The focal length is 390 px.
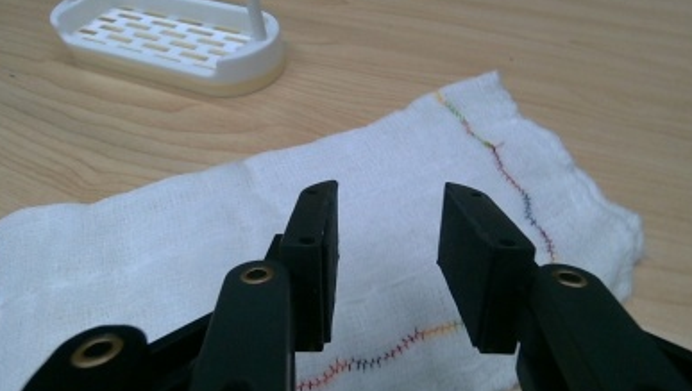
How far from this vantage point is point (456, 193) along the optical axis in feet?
0.29

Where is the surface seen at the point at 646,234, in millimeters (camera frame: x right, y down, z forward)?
(132, 17, 165)

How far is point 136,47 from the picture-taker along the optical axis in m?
0.26

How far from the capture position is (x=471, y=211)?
8.2 centimetres

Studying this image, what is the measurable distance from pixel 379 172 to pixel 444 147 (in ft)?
0.12

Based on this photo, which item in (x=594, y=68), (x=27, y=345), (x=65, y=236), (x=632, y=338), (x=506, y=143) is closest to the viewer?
(x=632, y=338)

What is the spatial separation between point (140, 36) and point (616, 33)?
0.34 metres

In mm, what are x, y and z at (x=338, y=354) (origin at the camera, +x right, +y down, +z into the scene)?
(-2, 54, 131)

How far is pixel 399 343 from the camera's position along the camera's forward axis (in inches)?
5.22

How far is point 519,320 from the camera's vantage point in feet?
0.23

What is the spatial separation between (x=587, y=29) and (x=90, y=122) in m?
0.34

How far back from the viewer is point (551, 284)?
62 millimetres

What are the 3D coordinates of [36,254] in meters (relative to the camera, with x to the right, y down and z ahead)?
(-0.125, 0.024, 0.160)

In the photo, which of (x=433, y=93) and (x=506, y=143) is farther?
(x=433, y=93)

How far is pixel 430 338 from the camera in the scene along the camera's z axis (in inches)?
5.25

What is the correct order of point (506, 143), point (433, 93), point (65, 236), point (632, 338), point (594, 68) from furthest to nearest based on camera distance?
point (594, 68), point (433, 93), point (506, 143), point (65, 236), point (632, 338)

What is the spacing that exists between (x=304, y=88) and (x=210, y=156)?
7.5 cm

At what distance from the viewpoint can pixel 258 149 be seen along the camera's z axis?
0.21 meters

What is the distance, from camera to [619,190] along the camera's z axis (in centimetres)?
18.1

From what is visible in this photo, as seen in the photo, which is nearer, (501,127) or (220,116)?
(501,127)

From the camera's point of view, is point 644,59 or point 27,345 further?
point 644,59

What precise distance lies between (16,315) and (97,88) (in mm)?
161

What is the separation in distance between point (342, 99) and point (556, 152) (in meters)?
0.12
